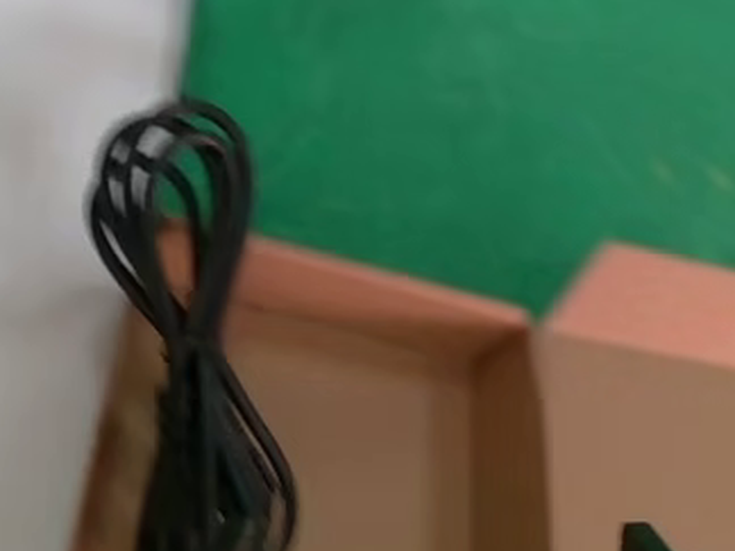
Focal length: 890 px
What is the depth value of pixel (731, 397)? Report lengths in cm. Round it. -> 44
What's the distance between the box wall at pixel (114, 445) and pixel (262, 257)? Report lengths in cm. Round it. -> 10
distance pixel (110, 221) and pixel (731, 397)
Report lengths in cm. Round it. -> 31
